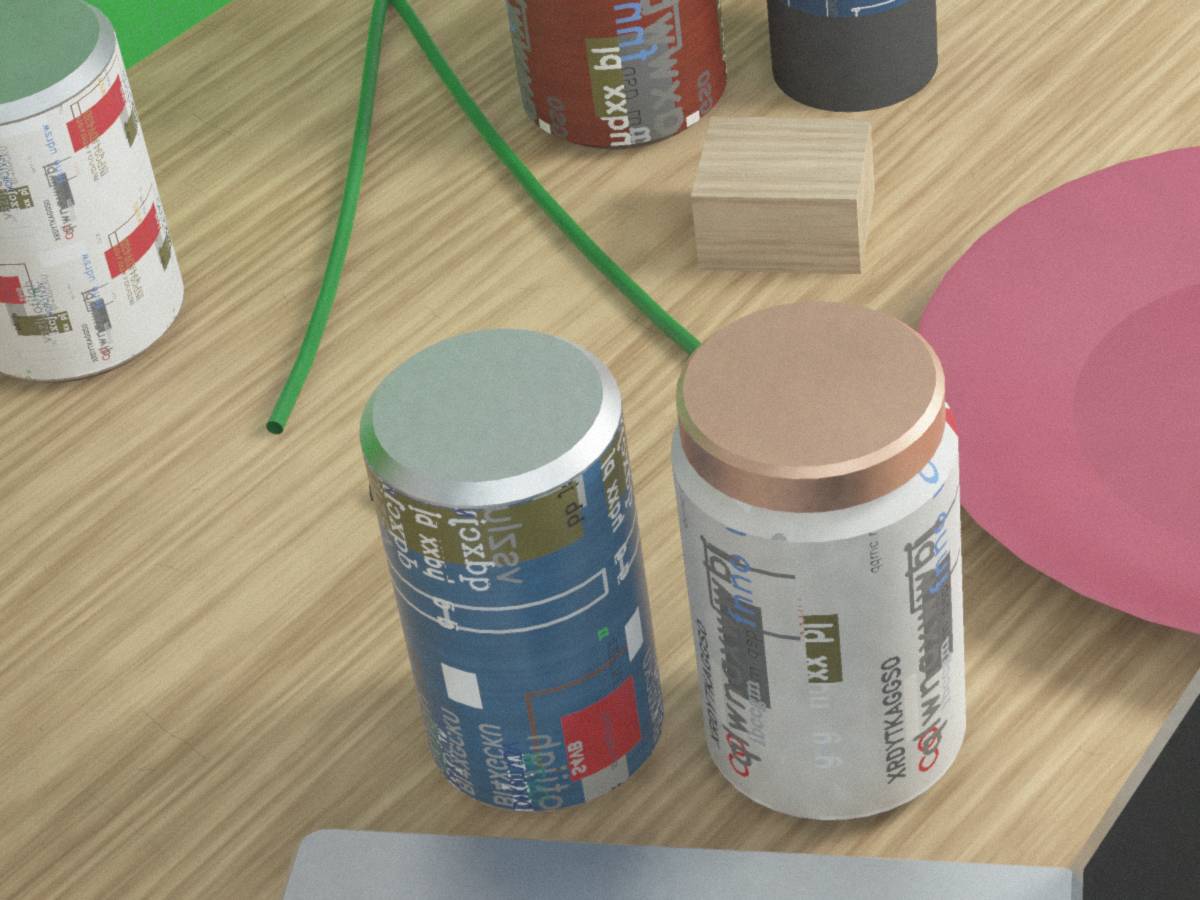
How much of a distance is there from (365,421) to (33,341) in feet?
0.780

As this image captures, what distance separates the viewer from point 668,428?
0.840m

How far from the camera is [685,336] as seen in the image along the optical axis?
2.833 ft

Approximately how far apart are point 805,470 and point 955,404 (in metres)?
0.188

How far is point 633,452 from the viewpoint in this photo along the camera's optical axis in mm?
834

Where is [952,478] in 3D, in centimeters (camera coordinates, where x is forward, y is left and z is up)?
(65.7, -8.6, -0.7)

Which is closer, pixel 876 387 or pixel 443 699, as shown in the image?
pixel 876 387

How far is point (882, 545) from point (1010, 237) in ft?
0.795

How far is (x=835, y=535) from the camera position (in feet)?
2.102

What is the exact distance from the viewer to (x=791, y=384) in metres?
0.654

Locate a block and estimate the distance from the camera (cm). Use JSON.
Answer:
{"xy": [784, 195], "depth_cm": 87.2}

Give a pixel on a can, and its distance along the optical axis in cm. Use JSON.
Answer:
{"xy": [517, 566], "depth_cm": 66.3}

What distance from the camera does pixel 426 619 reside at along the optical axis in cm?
68.6

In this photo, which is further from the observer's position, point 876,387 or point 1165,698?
point 1165,698

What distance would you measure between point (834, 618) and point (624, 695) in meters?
0.076

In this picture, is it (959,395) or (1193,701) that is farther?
(959,395)

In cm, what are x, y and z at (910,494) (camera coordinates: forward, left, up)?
(64.6, -7.4, -1.1)

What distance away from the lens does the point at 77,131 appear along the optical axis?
2.727ft

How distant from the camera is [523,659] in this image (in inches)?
26.94
